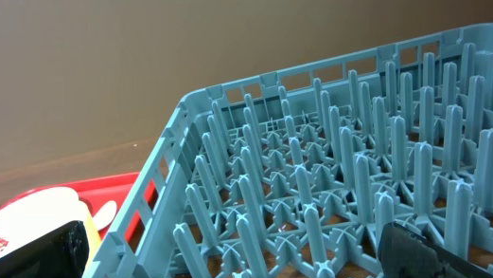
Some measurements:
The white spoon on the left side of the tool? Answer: Yes.
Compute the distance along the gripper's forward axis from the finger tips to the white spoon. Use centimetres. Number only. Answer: 26.0
